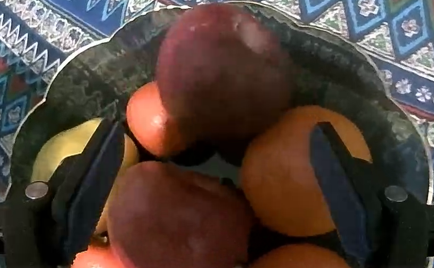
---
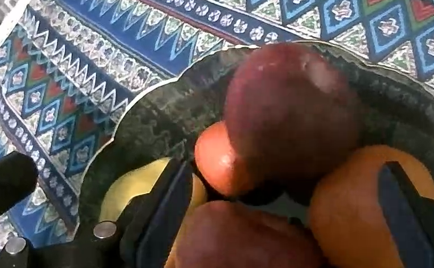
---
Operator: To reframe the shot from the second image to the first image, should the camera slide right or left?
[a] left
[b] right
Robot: [b]
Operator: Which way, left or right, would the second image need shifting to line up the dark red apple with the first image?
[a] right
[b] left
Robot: [b]
